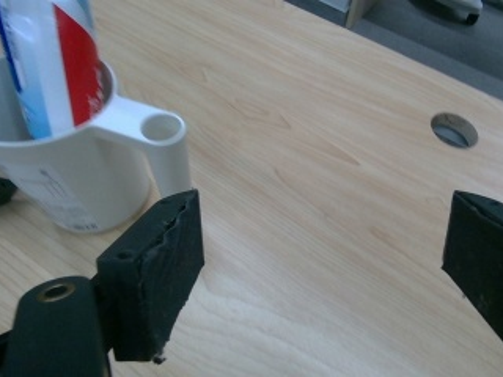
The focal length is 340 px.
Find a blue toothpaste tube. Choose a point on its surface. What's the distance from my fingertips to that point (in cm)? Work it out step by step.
Where the fingertips would meet: at (321, 208), depth ≈ 11.2 cm
Blue toothpaste tube: at (44, 27), depth ≈ 16.5 cm
Ahead = object depth - fingertip depth = 16.5 - 11.2 = 5.3 cm
Right of the fingertips ≈ -13.0 cm
Down from the fingertips ≈ -8.5 cm
Straight-line distance = √(ahead² + right² + down²) = √(5.3² + (-13.0)² + (-8.5)²) = 16.4 cm
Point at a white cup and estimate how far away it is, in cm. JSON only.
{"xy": [79, 170], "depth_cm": 17.9}
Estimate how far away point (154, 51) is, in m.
0.35
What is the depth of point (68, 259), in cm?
22.2
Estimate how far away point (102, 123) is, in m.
0.17
